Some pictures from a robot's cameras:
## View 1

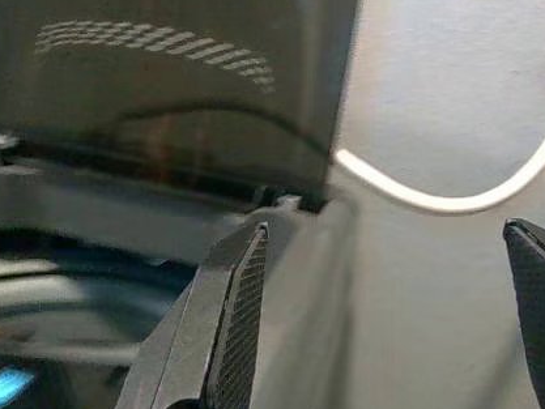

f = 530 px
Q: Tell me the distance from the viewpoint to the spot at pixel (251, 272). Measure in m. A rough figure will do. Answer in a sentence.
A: By my estimate, the spot at pixel (251, 272) is 0.10 m from the camera.
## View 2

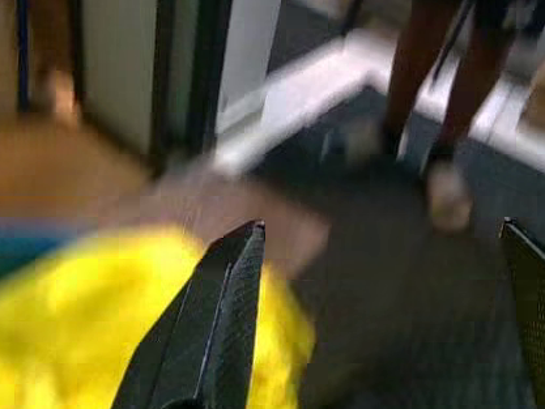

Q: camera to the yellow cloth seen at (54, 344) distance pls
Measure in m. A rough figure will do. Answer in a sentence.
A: The distance between the lens and the yellow cloth seen at (54, 344) is 0.35 m.
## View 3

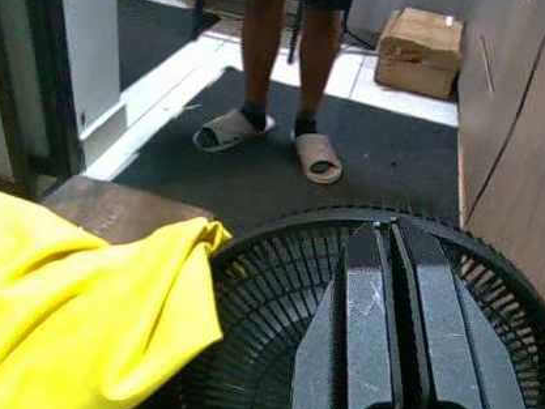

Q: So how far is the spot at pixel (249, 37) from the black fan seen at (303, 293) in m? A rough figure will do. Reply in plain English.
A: Straight-line distance, the spot at pixel (249, 37) to the black fan seen at (303, 293): 1.09 m.
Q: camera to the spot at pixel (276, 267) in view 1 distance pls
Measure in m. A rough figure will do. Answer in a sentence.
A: The spot at pixel (276, 267) in view 1 appears at a camera distance of 0.41 m.
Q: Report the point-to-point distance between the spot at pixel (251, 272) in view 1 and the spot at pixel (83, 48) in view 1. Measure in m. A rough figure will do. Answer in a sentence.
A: In the real scene, the spot at pixel (251, 272) in view 1 and the spot at pixel (83, 48) in view 1 are separated by 0.55 m, point to point.
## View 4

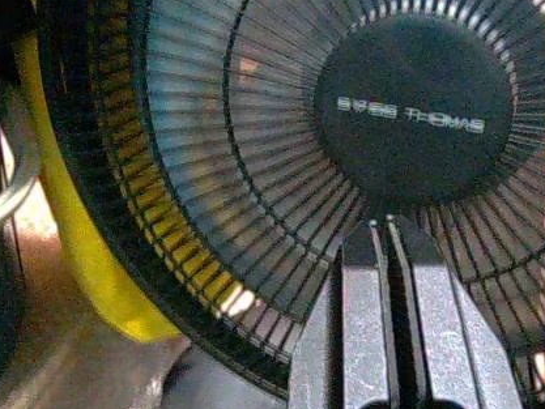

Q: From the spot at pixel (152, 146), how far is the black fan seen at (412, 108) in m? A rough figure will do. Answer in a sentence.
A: The actual distance between the spot at pixel (152, 146) and the black fan seen at (412, 108) is close to 0.14 m.
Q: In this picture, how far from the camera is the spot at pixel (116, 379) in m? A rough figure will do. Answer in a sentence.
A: The spot at pixel (116, 379) appears at a camera distance of 0.47 m.
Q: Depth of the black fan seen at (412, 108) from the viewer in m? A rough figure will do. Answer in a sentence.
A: Measured from the camera, the black fan seen at (412, 108) is 0.21 m away.
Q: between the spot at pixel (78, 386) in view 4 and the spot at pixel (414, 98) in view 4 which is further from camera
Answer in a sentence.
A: In terms of distance to the camera, between the spot at pixel (78, 386) in view 4 and the spot at pixel (414, 98) in view 4 the larger belongs to the spot at pixel (78, 386) in view 4.
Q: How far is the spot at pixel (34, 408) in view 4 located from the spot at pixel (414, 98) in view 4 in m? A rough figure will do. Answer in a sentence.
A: The spot at pixel (414, 98) in view 4 lies at a distance from the spot at pixel (34, 408) in view 4 of about 0.35 m.
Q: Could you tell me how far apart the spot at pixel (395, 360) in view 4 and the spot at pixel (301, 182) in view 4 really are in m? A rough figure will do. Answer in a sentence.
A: The distance from the spot at pixel (395, 360) in view 4 to the spot at pixel (301, 182) in view 4 is 0.19 m.
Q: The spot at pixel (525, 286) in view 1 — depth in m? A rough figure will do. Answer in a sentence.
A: The distance from the camera to the spot at pixel (525, 286) in view 1 is 0.10 m.
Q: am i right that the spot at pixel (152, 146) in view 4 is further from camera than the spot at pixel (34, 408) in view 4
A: No
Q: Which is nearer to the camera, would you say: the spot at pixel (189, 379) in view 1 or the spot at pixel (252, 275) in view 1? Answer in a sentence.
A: Comparing how far the spot at pixel (189, 379) in view 1 and the spot at pixel (252, 275) in view 1 are from the camera, the nearer is the spot at pixel (189, 379) in view 1.
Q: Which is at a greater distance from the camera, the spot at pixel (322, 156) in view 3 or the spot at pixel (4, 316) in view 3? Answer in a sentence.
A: Given the spot at pixel (322, 156) in view 3 and the spot at pixel (4, 316) in view 3, the farther one from the lens is the spot at pixel (322, 156) in view 3.
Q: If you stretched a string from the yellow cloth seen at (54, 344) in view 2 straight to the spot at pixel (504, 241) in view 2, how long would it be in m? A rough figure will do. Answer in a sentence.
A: The direct distance between the yellow cloth seen at (54, 344) in view 2 and the spot at pixel (504, 241) in view 2 works out to 0.32 m.
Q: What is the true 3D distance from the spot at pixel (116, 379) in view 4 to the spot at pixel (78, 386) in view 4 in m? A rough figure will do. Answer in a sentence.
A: The distance separating the spot at pixel (116, 379) in view 4 and the spot at pixel (78, 386) in view 4 is roughly 0.04 m.
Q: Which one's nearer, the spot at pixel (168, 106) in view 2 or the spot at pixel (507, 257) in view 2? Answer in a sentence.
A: Out of the spot at pixel (168, 106) in view 2 and the spot at pixel (507, 257) in view 2, closest to the camera is the spot at pixel (507, 257) in view 2.
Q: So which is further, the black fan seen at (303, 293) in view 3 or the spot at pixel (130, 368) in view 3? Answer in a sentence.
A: From the camera's viewpoint, the farther of the black fan seen at (303, 293) in view 3 and the spot at pixel (130, 368) in view 3 is the black fan seen at (303, 293) in view 3.
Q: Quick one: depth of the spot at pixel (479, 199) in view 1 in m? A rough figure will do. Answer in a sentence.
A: The camera sees the spot at pixel (479, 199) in view 1 at a depth of 0.63 m.
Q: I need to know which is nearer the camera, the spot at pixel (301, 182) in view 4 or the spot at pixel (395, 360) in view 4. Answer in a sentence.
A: Measured from the camera, the closer of the spot at pixel (301, 182) in view 4 and the spot at pixel (395, 360) in view 4 is the spot at pixel (395, 360) in view 4.
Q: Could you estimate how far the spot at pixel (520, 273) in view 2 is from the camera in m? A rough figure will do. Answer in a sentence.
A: The spot at pixel (520, 273) in view 2 is at a depth of 0.10 m.
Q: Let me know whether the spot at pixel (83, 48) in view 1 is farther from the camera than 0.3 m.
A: Yes
